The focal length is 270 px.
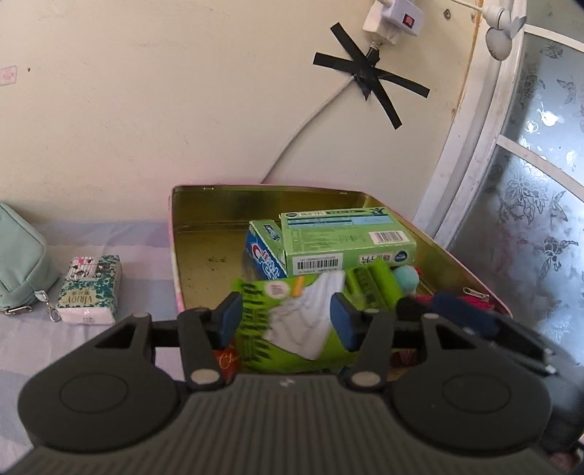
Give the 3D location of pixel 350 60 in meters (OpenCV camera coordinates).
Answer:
(0.089, -0.236, 0.303)

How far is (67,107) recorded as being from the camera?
0.697 feet

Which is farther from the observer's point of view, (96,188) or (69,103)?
(96,188)

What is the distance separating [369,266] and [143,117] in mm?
288

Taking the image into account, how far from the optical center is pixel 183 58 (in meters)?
0.24

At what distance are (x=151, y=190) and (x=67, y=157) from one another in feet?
0.41

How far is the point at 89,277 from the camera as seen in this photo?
0.19 metres

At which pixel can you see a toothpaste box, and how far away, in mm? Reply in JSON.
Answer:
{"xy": [264, 255], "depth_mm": 274}

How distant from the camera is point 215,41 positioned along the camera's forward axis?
0.792 feet

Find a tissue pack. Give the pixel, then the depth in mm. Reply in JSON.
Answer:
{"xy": [91, 294], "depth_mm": 179}

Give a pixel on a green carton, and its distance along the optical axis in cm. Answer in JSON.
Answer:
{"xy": [347, 238], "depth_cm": 23.4}

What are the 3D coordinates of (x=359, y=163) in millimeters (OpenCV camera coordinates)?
(120, -115, 412)

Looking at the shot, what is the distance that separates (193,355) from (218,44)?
310 millimetres

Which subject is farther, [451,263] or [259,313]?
[451,263]

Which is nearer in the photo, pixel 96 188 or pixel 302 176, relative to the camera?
pixel 96 188

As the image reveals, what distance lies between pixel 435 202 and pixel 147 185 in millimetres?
516

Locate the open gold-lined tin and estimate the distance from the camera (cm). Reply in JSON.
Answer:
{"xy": [204, 234], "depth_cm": 32.7}

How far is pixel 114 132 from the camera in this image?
0.844ft

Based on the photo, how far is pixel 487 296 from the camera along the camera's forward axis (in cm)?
20.8

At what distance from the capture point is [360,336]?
0.09 m

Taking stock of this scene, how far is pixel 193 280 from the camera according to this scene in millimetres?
258
